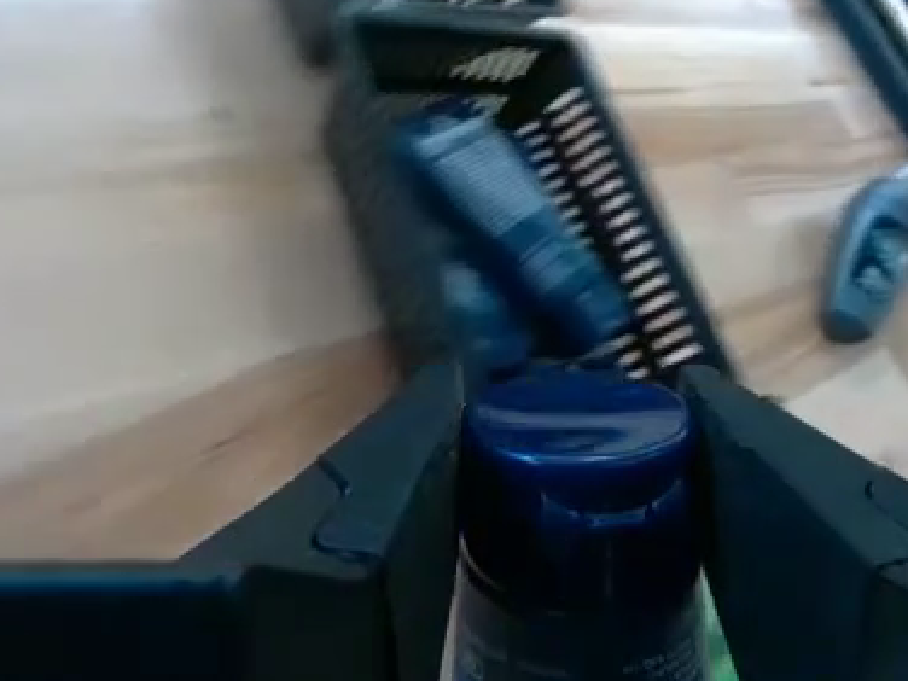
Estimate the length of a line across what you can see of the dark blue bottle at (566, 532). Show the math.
Real span ≈ 2.6 cm
Edges: (462, 532), (694, 532)
Apparent span = 694 - 462 = 232 px
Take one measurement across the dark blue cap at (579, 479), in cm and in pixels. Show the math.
Real span ≈ 2.9 cm
Edges: (579, 373), (579, 609)
Apparent span = 609 - 373 = 236 px
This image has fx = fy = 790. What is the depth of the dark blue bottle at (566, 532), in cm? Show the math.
Distance from the camera = focal length * real span / apparent span = 790 * 2.6 / 232 = 8.9 cm
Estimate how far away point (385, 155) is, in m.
0.244
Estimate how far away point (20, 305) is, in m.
0.215
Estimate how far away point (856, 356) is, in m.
0.462
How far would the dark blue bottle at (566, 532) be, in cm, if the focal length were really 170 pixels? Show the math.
Distance from the camera = focal length * real span / apparent span = 170 * 2.6 / 232 = 1.9 cm
